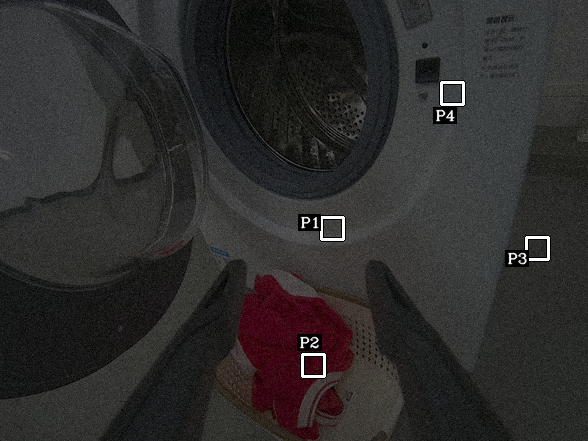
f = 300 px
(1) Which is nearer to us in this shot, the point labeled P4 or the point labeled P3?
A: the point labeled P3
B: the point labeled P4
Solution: B
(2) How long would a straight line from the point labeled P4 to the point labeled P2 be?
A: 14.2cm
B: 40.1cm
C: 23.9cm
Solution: B
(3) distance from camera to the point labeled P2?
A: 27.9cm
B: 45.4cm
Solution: B
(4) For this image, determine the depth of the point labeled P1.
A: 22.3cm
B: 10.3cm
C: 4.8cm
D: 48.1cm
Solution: D
